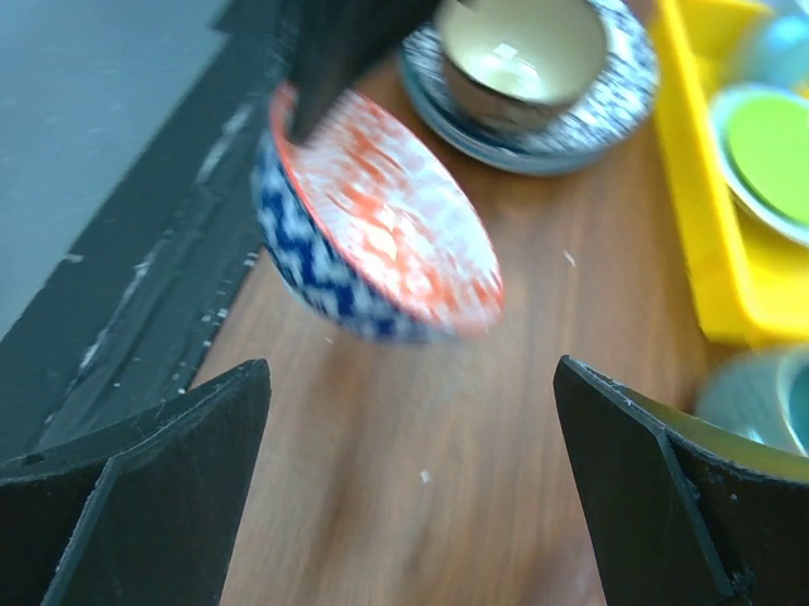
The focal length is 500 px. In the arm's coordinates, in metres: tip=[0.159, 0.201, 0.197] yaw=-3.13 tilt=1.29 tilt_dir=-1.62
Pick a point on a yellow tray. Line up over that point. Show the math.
Yellow tray: pixel (740, 293)
Spot straight below the gripper: (353, 451)
Offset right in the image: about 0.267 m
Offset up in the image: about 0.109 m
Image right, in the arm's axes = (cos(yaw), sin(yaw)) = (cos(-3.13), sin(-3.13)) = (-1.000, -0.012)
Image up, in the arm's axes = (-sin(yaw), cos(yaw)) = (0.012, -1.000)
Move = offset right * image right + offset up * image up = 0.267 * (-1.000, -0.012) + 0.109 * (0.012, -1.000) = (-0.266, -0.112) m
Goal = tip + move = (0.159, 0.201) + (-0.266, -0.112) = (-0.107, 0.089) m
Distance to move = sqrt((-0.266)^2 + (-0.112)^2) = 0.289 m
Lined up to begin with (within 0.02 m)? 0.289 >= 0.02, so no
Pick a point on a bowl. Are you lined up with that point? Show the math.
Bowl: pixel (374, 236)
Spot straight below the gripper: (353, 451)
Offset right in the image: about -0.005 m, after correcting for the viewing angle (in raw pixels, the point is right of the landing spot)
Offset up in the image: about 0.085 m
Image right, in the arm's axes = (cos(yaw), sin(yaw)) = (cos(-3.13), sin(-3.13)) = (-1.000, -0.012)
Image up, in the arm's axes = (-sin(yaw), cos(yaw)) = (0.012, -1.000)
Move = offset right * image right + offset up * image up = -0.005 * (-1.000, -0.012) + 0.085 * (0.012, -1.000) = (0.006, -0.085) m
Goal = tip + move = (0.159, 0.201) + (0.006, -0.085) = (0.165, 0.116) m
Distance to move = sqrt(0.006^2 + (-0.085)^2) = 0.085 m
Lined up (within 0.02 m)? 0.085 >= 0.02, so no
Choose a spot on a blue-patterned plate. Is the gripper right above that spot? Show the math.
Blue-patterned plate: pixel (620, 100)
Spot straight below the gripper: (353, 451)
Offset right in the image: about 0.211 m
Offset up in the image: about 0.294 m
Image right, in the arm's axes = (cos(yaw), sin(yaw)) = (cos(-3.13), sin(-3.13)) = (-1.000, -0.012)
Image up, in the arm's axes = (-sin(yaw), cos(yaw)) = (0.012, -1.000)
Move = offset right * image right + offset up * image up = 0.211 * (-1.000, -0.012) + 0.294 * (0.012, -1.000) = (-0.207, -0.297) m
Goal = tip + move = (0.159, 0.201) + (-0.207, -0.297) = (-0.048, -0.096) m
Distance to move = sqrt((-0.207)^2 + (-0.297)^2) = 0.362 m
Lined up (within 0.02 m)? 0.362 >= 0.02, so no
